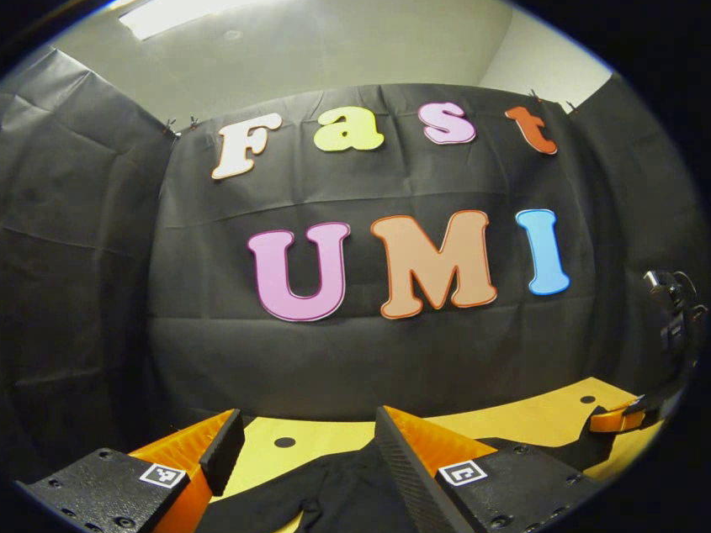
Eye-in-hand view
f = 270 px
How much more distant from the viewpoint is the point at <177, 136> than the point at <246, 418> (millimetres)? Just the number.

248

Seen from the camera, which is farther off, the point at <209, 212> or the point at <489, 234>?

point at <209, 212>

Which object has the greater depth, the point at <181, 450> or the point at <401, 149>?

point at <401, 149>

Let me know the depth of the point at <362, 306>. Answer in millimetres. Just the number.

687

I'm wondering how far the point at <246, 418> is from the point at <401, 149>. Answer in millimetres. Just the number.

1057

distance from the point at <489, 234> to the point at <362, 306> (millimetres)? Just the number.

420

